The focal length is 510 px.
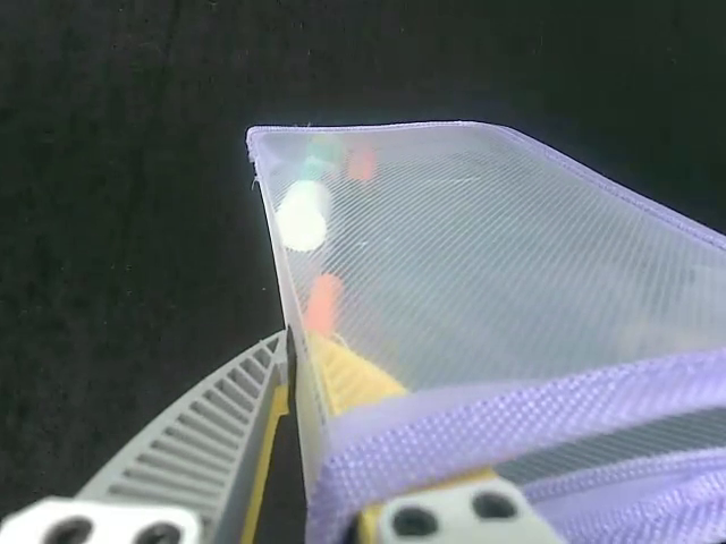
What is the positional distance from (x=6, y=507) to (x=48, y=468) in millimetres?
25

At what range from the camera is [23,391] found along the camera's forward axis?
228mm

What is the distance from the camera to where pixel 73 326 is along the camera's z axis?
0.231m

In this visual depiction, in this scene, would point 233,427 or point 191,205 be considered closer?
point 233,427

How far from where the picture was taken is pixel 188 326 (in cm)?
23.7

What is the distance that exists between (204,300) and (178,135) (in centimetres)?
7.7

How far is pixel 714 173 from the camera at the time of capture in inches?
11.28

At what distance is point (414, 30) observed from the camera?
0.850ft

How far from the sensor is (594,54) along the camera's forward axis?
0.277 m

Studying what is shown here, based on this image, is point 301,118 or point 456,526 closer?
point 456,526

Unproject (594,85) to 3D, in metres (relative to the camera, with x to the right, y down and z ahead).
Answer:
(0.125, -0.100, 0.276)

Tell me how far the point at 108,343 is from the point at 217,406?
159 mm

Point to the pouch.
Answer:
[477,285]

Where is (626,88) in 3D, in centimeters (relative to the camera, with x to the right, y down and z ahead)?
(14.3, -9.9, 27.9)

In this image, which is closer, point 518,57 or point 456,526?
point 456,526

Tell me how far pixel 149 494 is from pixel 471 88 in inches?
9.53

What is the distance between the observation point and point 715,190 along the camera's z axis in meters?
0.286

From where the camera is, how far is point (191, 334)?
0.777 ft
